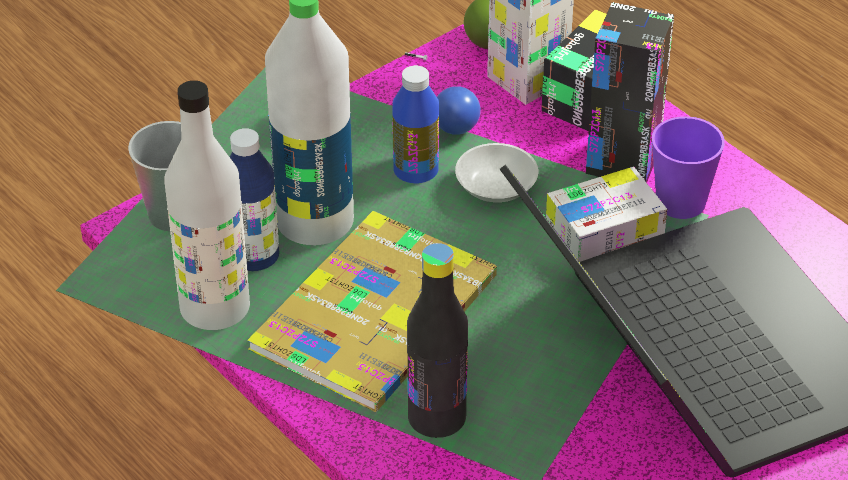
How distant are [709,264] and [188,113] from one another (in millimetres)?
611

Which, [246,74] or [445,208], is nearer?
[445,208]

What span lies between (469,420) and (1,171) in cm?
155.8

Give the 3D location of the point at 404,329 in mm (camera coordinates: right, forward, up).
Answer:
(-21, 2153, -95)

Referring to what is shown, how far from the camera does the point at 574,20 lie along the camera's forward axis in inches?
145.90

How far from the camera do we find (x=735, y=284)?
2.206 metres

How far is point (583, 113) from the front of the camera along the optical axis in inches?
94.31

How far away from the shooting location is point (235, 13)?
12.211 ft

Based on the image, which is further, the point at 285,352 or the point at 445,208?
the point at 445,208

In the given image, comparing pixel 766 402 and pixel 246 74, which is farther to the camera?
pixel 246 74

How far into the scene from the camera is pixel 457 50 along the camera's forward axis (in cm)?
252.1

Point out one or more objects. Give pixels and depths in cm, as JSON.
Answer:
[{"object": "bottle", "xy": [437, 350], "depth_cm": 197.4}]

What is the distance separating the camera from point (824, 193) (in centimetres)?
336.7

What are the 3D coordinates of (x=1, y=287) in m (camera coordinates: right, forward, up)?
(-0.668, 3.210, -0.075)

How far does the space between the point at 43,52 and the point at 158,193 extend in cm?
148.5

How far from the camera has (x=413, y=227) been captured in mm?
2289

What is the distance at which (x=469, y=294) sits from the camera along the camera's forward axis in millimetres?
2191

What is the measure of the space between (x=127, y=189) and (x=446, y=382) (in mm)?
1479
